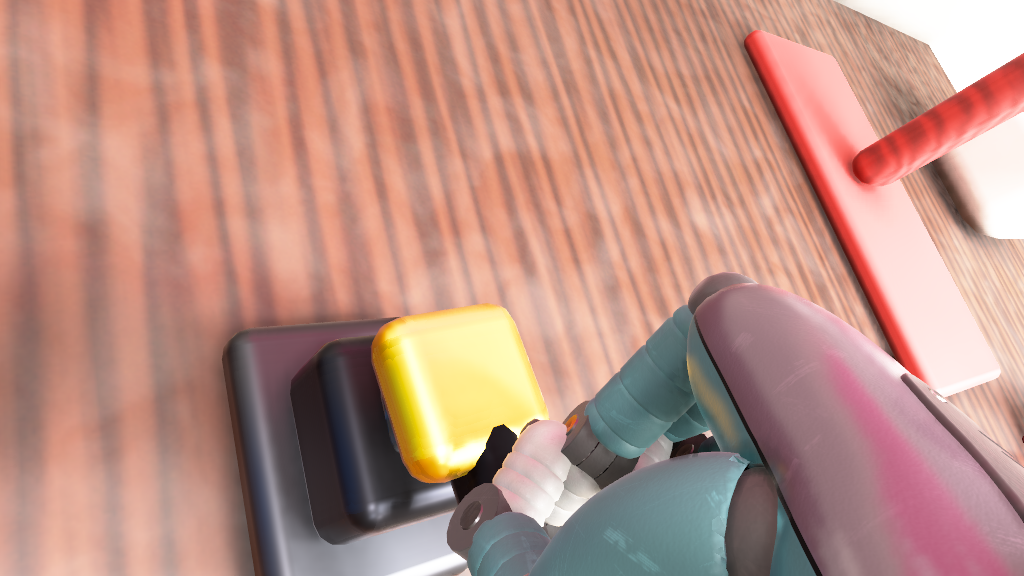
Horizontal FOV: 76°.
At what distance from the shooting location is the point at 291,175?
34.0 centimetres

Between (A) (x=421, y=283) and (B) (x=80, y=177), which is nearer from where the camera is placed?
(B) (x=80, y=177)

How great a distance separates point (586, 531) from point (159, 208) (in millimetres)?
267

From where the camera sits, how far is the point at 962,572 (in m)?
0.07

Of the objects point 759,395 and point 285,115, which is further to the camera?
point 285,115

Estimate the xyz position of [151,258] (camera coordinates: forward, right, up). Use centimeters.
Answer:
(28.3, -15.6, 1.3)

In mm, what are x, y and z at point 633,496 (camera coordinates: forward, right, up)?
(99, 18, -32)

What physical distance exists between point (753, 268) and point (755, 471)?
1.607 feet

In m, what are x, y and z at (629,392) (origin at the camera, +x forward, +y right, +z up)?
(0.145, 0.026, -0.023)

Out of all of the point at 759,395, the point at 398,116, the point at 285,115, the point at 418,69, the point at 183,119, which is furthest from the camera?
the point at 418,69

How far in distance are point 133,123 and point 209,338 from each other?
0.362ft

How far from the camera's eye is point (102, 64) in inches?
12.13

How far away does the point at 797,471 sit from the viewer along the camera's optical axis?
0.285ft

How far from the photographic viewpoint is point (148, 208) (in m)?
0.29

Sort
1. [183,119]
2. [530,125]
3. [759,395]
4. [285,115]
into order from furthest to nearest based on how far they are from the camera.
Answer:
[530,125], [285,115], [183,119], [759,395]

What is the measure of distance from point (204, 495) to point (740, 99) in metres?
0.62

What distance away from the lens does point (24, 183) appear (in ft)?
0.88

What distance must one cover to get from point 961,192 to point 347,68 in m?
0.86

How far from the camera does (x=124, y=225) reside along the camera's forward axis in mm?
283

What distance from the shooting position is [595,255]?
448mm

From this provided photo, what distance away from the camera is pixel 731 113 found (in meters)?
0.65

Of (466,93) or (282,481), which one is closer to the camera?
(282,481)
